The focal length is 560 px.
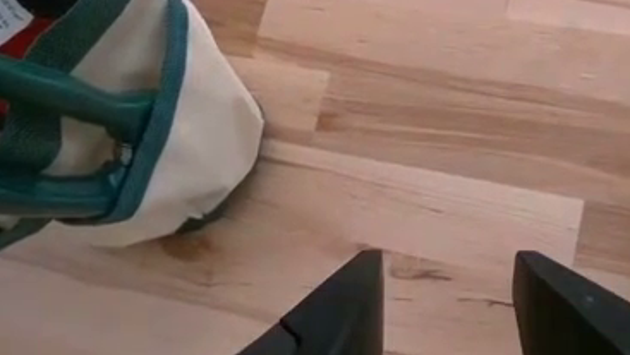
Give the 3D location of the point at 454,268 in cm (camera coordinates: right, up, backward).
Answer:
(6.9, -4.5, -26.9)

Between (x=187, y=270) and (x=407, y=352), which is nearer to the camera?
(x=407, y=352)

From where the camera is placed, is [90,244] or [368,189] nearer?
[368,189]

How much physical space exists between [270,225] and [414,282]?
84mm

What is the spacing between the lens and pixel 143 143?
215 mm

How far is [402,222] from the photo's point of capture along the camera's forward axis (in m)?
0.282

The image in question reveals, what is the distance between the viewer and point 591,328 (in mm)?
67

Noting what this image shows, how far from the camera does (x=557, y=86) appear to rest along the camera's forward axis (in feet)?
0.881

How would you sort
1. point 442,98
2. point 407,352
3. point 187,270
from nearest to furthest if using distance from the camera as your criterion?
1. point 407,352
2. point 442,98
3. point 187,270

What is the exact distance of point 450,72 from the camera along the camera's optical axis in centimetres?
29.0

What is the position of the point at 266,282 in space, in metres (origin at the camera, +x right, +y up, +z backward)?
(-0.024, -0.055, -0.301)

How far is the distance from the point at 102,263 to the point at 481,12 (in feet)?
0.835

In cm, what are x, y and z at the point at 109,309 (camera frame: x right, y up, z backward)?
(-11.2, -7.3, -33.0)

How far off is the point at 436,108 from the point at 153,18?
14.5cm

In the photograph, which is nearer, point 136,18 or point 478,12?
point 136,18

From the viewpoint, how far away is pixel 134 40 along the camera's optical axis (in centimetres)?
20.8

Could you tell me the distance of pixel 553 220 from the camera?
256 millimetres

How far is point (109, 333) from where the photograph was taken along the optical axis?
1.072 feet

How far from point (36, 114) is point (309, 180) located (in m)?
0.145

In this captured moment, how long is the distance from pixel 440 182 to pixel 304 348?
0.732 ft

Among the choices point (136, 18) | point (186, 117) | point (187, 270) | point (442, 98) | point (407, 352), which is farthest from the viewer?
point (187, 270)

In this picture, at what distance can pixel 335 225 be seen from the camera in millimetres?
295
